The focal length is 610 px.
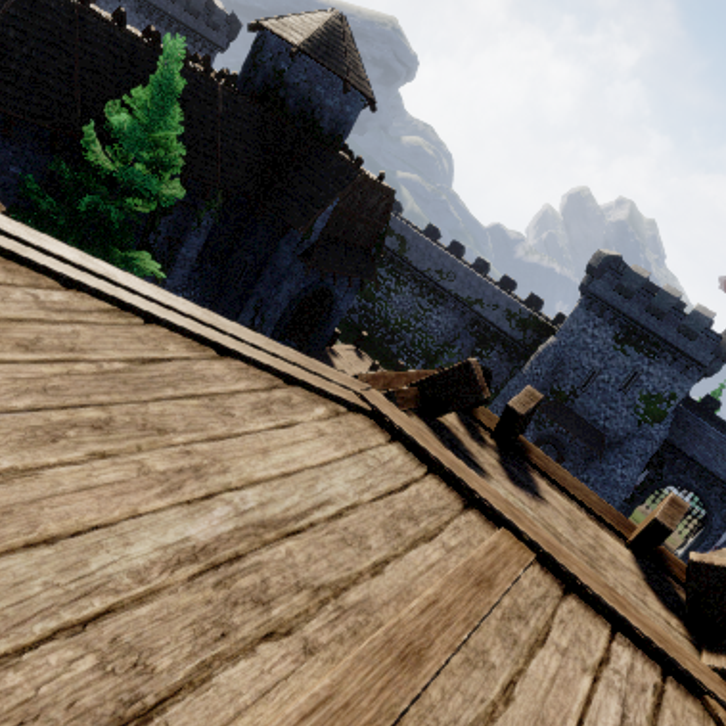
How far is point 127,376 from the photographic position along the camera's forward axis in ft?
9.06

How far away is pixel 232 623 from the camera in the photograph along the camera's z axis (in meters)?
1.84

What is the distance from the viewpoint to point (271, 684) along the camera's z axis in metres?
1.71

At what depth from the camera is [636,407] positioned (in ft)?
141

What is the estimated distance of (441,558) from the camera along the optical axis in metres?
2.80

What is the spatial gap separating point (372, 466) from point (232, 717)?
1.77m

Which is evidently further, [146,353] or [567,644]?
[146,353]

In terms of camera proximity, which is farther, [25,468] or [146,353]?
[146,353]

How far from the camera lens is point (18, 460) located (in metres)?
1.99

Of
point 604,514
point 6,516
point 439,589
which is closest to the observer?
point 6,516

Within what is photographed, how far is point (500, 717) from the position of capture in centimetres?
207

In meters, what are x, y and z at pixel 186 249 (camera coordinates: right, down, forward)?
(-7.09, -4.47, 25.68)

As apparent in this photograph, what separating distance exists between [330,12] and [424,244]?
89.4 ft

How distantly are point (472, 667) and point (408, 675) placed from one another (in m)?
0.37

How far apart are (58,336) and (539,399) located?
10.3 feet

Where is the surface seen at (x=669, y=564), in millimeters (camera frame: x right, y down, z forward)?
(2160, 1424, 4119)

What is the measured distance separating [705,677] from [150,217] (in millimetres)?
23582

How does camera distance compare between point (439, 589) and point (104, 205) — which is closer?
point (439, 589)

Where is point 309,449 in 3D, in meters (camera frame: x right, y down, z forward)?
(-0.26, 0.44, 3.05)

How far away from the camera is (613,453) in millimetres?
43425

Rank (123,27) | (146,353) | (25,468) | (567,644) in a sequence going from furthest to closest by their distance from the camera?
1. (123,27)
2. (146,353)
3. (567,644)
4. (25,468)

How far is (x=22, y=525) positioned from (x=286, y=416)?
1.58 metres

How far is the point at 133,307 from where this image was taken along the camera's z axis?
3.31 m
